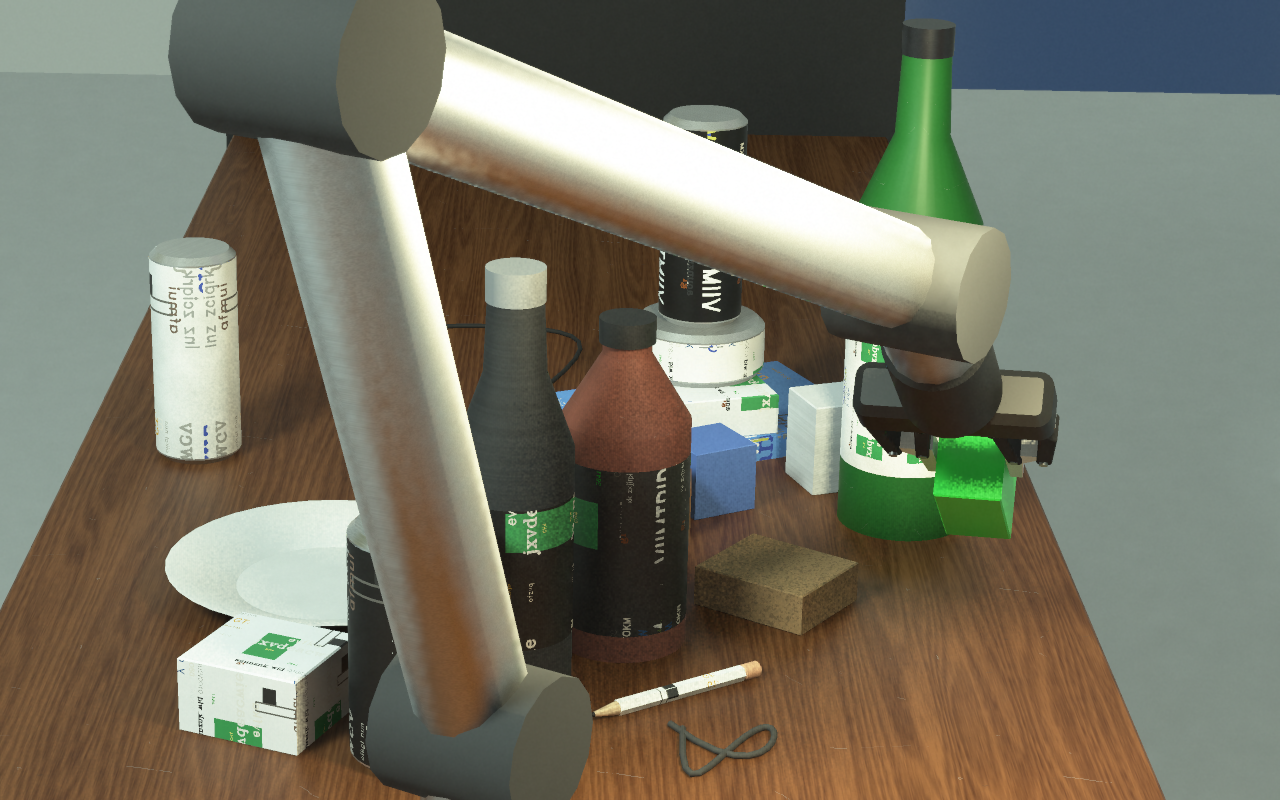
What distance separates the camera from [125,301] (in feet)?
14.713

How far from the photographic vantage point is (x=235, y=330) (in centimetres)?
168.4

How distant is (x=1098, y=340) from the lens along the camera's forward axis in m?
4.408

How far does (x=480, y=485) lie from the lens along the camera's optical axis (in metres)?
0.935

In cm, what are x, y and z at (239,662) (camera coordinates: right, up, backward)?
(-19.7, -12.9, -133.6)

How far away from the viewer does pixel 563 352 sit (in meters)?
1.916

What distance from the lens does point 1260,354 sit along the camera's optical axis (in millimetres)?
4359

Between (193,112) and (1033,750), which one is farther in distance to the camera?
(1033,750)

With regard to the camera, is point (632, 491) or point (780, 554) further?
point (780, 554)

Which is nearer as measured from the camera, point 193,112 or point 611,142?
point 193,112

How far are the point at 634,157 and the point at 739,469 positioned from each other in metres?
0.703

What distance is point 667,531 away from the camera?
4.666ft

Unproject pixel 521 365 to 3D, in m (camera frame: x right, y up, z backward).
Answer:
(-0.057, 0.017, -1.320)

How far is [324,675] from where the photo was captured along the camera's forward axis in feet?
4.407

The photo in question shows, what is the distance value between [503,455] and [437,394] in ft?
1.398

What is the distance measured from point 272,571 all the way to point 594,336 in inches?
18.72

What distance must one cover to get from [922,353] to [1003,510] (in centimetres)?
25.5
